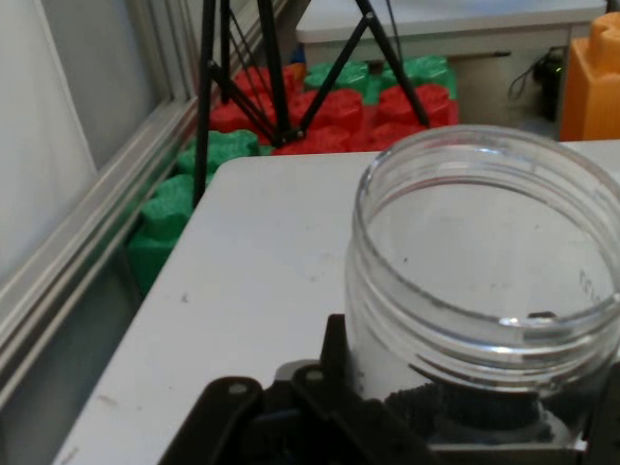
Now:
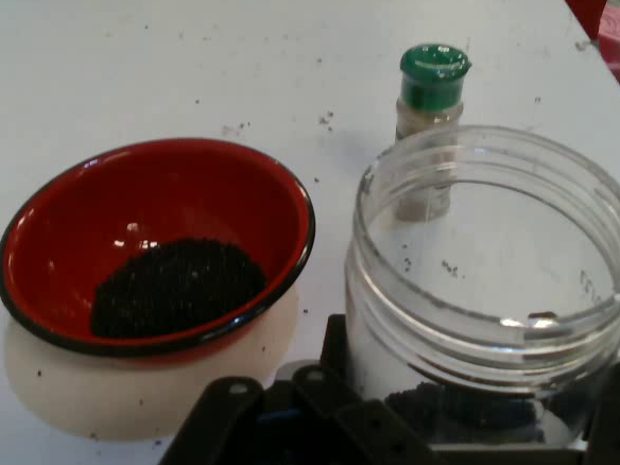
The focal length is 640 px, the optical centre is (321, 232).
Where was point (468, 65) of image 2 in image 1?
out of view
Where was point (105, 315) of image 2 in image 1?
out of view
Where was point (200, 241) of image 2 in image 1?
out of view
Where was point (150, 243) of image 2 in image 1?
out of view
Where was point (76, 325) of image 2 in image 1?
out of view
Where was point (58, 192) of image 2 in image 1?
out of view
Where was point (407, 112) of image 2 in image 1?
out of view
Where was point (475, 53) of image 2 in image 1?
out of view
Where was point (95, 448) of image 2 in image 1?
out of view
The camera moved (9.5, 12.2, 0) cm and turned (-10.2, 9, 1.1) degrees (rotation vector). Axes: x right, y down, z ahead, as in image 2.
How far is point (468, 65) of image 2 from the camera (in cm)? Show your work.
In image 1: out of view, so can't triangulate
Depth by eye ≈ 35.0 cm
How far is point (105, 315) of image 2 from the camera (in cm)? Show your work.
In image 1: out of view, so can't triangulate
Depth by eye ≈ 35.0 cm
